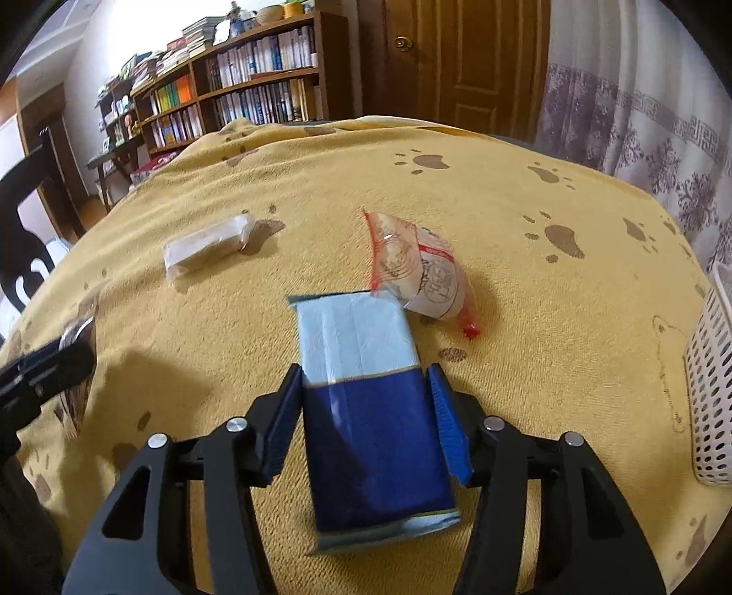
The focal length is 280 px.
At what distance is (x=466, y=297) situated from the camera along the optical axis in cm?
13.4

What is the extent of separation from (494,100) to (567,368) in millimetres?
1218

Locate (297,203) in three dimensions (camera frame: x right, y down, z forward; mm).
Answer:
(-57, -83, 227)

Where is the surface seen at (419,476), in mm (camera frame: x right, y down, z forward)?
(20, 62, 83)

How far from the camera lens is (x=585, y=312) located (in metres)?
0.140

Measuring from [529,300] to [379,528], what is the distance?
14.4cm

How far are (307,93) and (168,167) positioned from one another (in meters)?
0.962

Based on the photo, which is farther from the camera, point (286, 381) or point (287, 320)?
point (287, 320)

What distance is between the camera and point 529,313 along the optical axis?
144 millimetres

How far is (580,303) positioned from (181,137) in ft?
6.896

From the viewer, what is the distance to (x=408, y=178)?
24.8 centimetres

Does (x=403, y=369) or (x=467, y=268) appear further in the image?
(x=467, y=268)

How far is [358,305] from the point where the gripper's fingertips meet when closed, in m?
0.034

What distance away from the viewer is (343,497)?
0.260 ft

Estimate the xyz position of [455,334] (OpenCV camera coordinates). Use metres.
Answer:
(0.048, 0.018, 0.139)

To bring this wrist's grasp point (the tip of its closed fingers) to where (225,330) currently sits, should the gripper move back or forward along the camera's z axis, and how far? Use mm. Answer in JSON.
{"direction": "forward", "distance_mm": 19}

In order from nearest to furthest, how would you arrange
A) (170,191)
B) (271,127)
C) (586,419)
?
(586,419) → (170,191) → (271,127)

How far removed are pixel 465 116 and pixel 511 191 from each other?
41.17 inches

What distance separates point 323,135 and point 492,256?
0.258 meters

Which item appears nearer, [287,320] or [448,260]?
[448,260]

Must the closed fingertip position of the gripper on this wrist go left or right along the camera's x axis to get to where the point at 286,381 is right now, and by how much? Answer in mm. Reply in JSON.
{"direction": "left", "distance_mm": 31}

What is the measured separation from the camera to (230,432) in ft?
0.230

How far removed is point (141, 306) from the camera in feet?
0.530

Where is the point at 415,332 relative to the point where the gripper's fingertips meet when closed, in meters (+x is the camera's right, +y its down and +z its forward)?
(0.025, -0.020, 0.012)

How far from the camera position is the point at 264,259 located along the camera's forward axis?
184 millimetres

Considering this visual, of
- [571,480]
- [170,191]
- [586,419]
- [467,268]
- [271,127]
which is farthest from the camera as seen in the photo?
[271,127]

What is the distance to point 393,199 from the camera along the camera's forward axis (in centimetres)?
22.4
